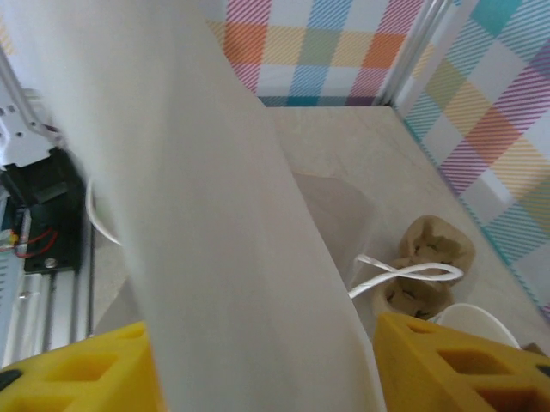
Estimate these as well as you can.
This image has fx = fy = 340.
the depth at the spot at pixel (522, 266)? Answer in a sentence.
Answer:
Relative to the camera, the spot at pixel (522, 266) sits at a depth of 25.0 inches.
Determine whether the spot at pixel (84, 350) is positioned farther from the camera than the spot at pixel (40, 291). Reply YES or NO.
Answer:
NO
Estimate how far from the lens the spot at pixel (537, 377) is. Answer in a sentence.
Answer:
The spot at pixel (537, 377) appears at a camera distance of 2.3 inches.
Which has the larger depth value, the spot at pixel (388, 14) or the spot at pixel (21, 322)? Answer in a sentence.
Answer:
Of the two, the spot at pixel (388, 14) and the spot at pixel (21, 322), the farther is the spot at pixel (388, 14).
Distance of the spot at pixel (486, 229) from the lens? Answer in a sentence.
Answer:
Looking through the camera, the spot at pixel (486, 229) is about 27.4 inches away.
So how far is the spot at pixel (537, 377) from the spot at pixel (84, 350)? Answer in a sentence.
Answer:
The 3D distance between the spot at pixel (537, 377) and the spot at pixel (84, 350) comes to 3.4 inches.
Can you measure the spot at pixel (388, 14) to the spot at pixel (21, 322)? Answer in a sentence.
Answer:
The spot at pixel (21, 322) lies at a distance from the spot at pixel (388, 14) of about 34.4 inches.
